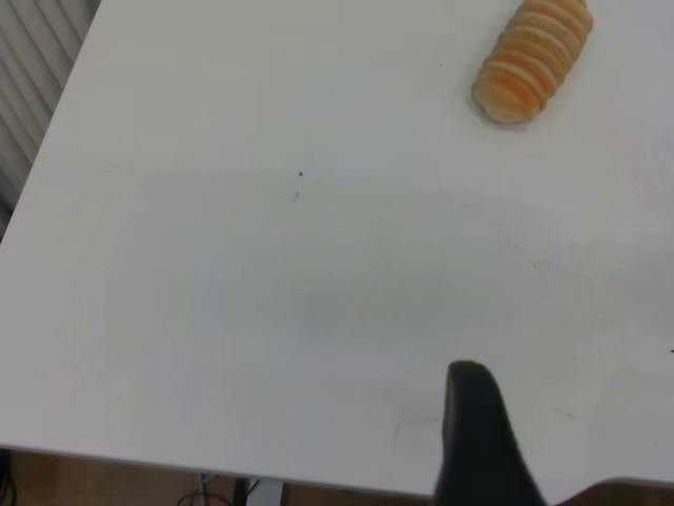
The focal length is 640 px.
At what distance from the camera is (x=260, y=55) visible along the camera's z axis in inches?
22.68

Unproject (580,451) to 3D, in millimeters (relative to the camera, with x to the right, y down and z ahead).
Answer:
(153, 124, 421)

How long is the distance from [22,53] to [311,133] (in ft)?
1.126

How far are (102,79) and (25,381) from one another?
0.878ft

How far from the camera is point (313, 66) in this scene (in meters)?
0.570

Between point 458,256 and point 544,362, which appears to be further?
point 458,256

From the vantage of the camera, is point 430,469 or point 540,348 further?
point 540,348

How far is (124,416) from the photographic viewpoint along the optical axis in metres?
0.433

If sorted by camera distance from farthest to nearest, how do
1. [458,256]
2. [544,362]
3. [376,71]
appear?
[376,71], [458,256], [544,362]

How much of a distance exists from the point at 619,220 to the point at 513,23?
0.190 meters

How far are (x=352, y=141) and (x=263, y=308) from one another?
0.534 ft

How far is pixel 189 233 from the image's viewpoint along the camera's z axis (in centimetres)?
49.5

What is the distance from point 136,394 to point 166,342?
0.041 metres

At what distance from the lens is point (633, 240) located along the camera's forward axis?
0.492 metres

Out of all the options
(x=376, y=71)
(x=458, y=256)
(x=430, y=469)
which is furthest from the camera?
(x=376, y=71)

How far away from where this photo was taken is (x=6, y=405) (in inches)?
17.21

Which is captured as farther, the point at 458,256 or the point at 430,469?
the point at 458,256

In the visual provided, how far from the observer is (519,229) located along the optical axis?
0.497 metres

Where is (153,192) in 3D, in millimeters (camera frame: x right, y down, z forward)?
(-151, -54, 512)

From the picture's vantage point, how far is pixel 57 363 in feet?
1.476

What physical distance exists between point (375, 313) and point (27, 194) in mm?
290

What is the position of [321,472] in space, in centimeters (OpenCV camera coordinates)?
(-1.4, 13.6, 41.6)

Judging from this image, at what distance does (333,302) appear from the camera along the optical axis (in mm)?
470
